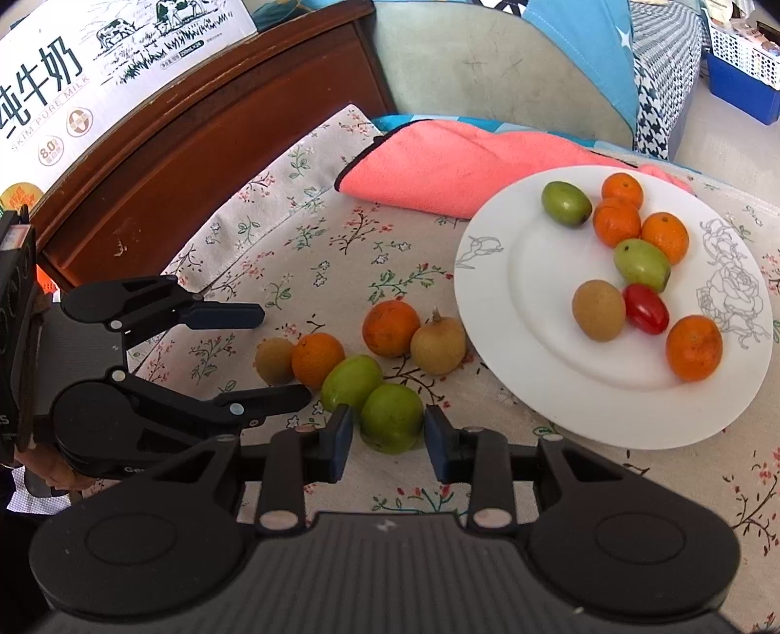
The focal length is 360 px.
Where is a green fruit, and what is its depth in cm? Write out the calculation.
Location: (391, 417)
Edge pixels: (388, 453), (395, 384)
Span in pixels = sqrt((395 - 388)**2 + (453 - 384)**2) = 69 px
Real span ~ 3.2 cm
Distance = focal length * real span / span in pixels = 360 * 3.2 / 69 = 16.7 cm
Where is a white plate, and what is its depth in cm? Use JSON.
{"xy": [521, 267], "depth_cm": 20.2}
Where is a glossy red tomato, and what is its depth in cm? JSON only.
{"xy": [646, 309], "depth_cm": 14.6}
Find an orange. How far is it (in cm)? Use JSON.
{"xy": [694, 342], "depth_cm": 11.9}
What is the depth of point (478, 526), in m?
0.055
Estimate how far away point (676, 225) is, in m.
0.154
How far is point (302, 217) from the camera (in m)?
0.336
